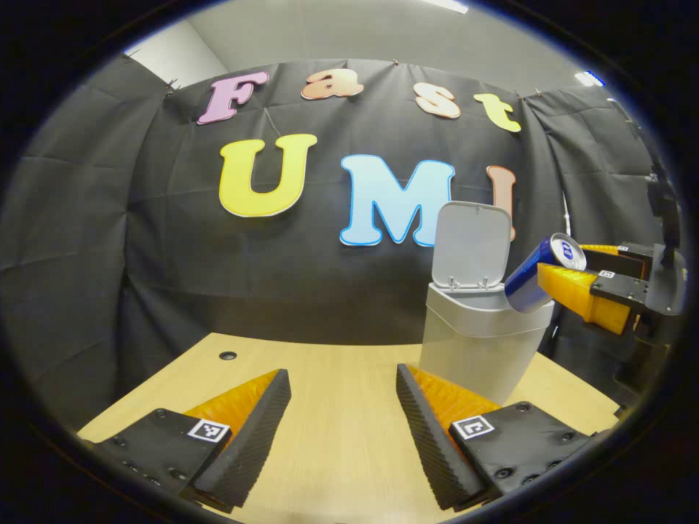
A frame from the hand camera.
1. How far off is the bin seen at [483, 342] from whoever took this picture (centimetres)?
30.4 centimeters
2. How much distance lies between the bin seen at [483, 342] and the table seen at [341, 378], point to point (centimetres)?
39.6 centimeters
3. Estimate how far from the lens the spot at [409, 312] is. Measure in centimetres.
75.1 centimeters
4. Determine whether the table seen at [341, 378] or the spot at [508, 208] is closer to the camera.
the table seen at [341, 378]
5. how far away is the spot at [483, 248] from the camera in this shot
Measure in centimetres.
48.4 centimeters
